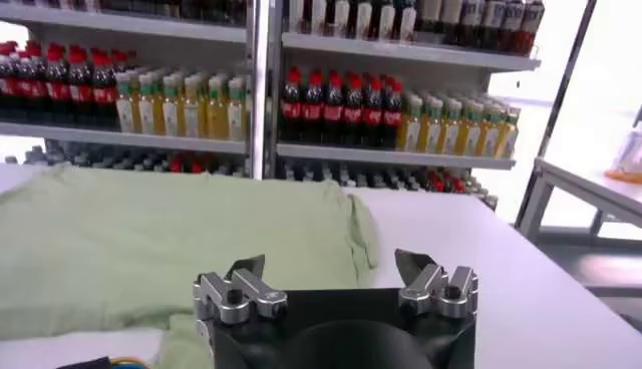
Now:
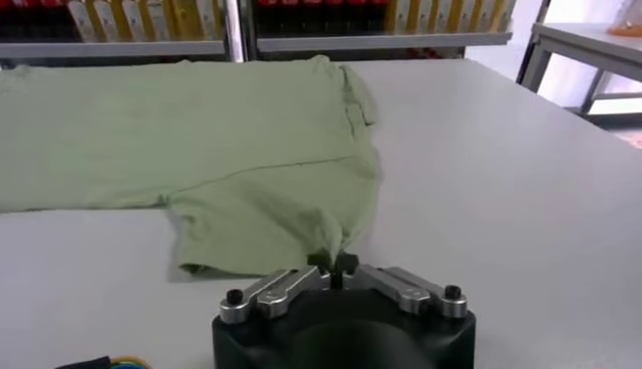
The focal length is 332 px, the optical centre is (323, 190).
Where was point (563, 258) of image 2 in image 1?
out of view
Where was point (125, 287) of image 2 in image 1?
out of view
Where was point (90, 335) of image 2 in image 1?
out of view
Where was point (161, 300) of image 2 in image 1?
out of view
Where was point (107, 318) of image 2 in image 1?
out of view
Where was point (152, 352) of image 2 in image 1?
out of view
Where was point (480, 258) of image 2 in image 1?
out of view
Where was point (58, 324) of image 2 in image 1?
out of view
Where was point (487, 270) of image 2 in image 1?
out of view
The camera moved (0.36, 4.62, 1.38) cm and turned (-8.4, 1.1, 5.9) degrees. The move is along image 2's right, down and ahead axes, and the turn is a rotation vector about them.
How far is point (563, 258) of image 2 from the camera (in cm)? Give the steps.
Match in image 1: out of view, so can't triangulate
Depth by eye ≈ 23.6 cm
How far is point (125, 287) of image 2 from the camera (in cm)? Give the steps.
Match in image 1: out of view, so can't triangulate
Depth by eye ≈ 21.8 cm
